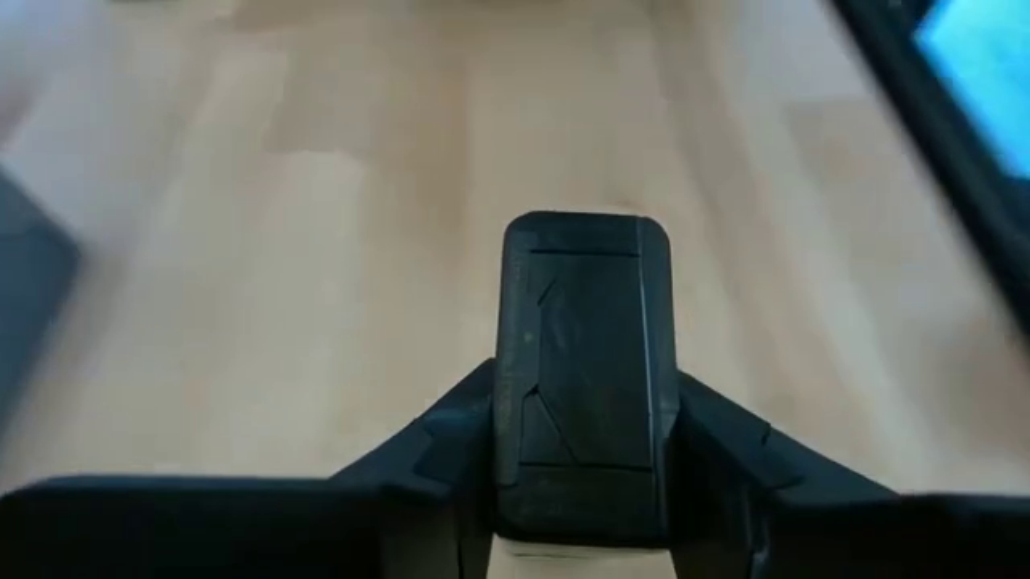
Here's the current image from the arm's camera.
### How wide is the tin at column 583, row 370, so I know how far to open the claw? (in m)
0.029 m

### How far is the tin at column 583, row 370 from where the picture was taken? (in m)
0.083 m

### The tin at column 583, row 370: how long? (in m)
0.056 m

